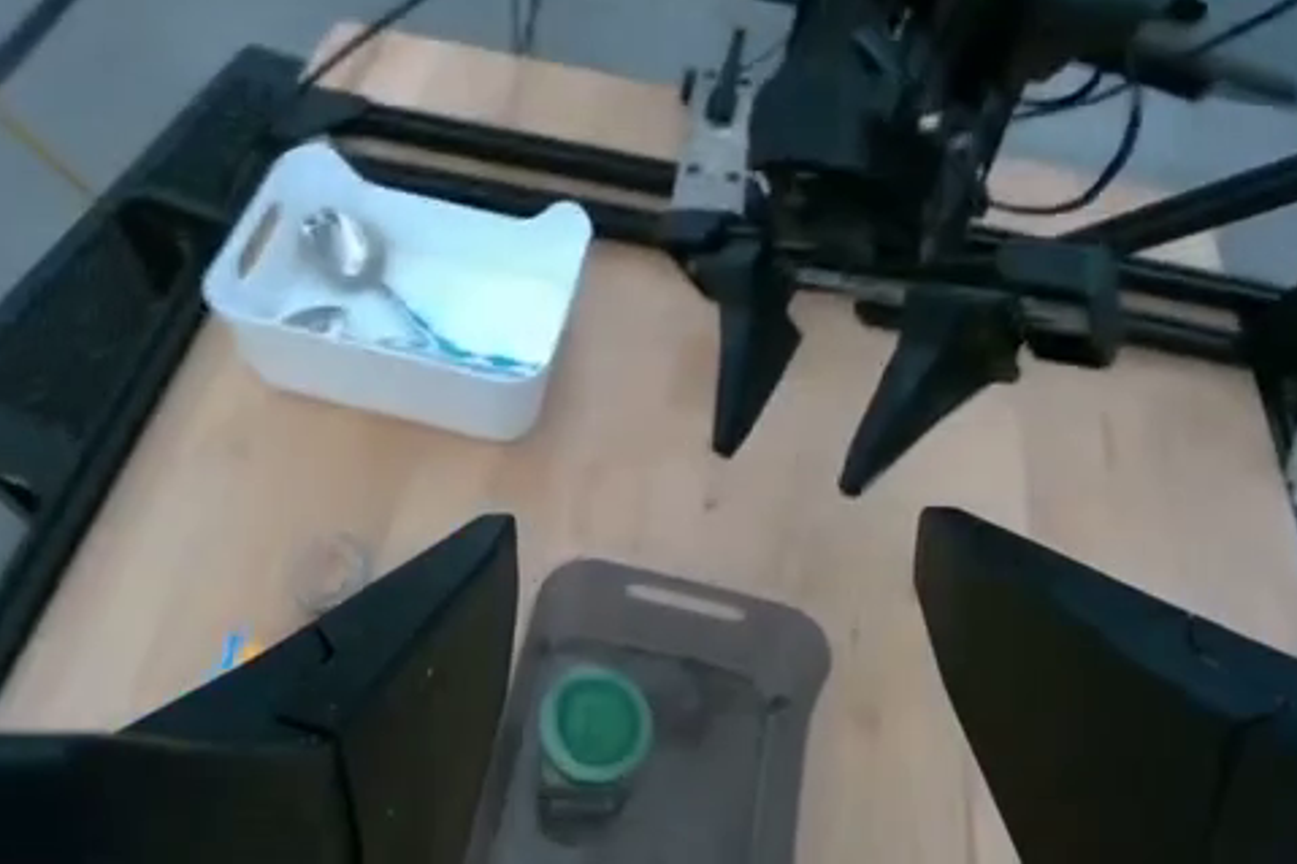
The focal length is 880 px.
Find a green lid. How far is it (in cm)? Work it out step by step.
Location: (597, 716)
Endpoints: (595, 667), (595, 784)
Size in pixels = 784 - 667 = 117 px
Physical size: about 4.3 cm
Distance from the camera = focal length * physical size / size in pixels = 880 * 4.3 / 117 = 32.3 cm
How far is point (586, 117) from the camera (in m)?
0.693
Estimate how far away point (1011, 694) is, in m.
0.085
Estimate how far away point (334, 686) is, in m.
0.064
